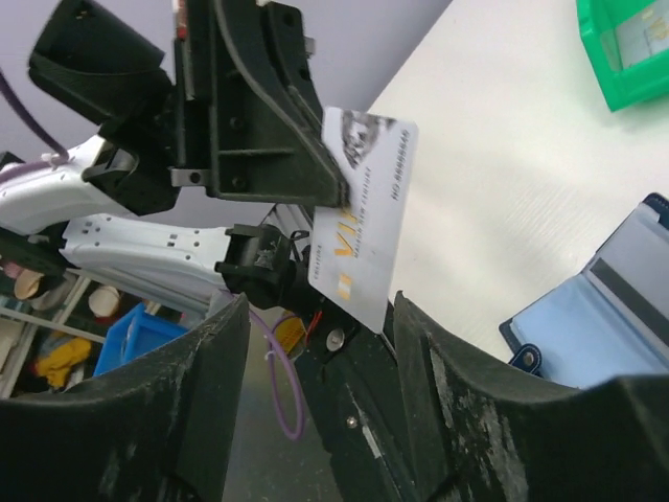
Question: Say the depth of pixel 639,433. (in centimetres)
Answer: ~3 cm

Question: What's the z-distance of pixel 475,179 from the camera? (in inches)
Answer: ~18 in

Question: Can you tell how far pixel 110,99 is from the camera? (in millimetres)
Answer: ~249 mm

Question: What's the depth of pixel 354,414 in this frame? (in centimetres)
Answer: ~43 cm

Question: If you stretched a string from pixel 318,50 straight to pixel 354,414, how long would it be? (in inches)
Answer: ~22 in

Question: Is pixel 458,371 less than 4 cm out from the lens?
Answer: nope

